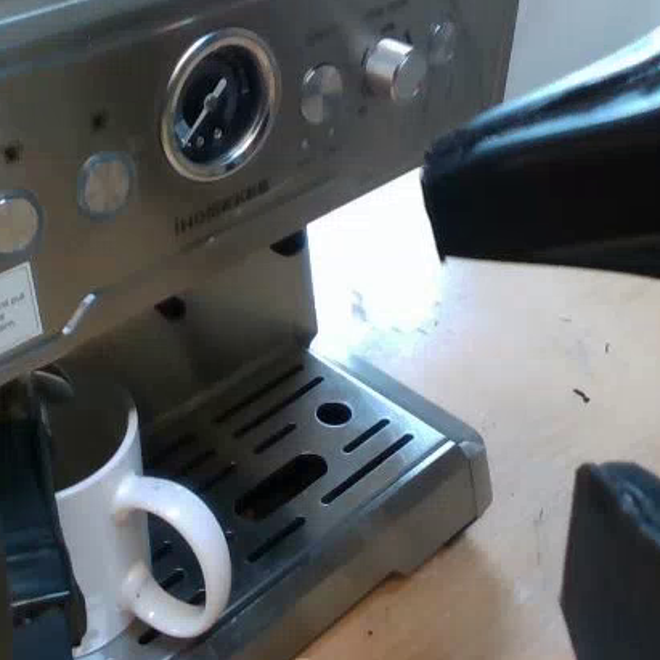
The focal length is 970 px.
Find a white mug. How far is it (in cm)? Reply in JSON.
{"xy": [108, 527], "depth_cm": 36.2}
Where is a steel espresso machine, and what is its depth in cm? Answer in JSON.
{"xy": [52, 100], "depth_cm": 23.9}
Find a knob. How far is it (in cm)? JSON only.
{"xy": [392, 68], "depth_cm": 31.6}
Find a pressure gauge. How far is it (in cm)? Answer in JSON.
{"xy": [215, 103], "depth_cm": 28.3}
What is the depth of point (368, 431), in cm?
49.9
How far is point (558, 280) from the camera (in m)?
0.707
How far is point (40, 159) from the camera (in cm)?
24.5
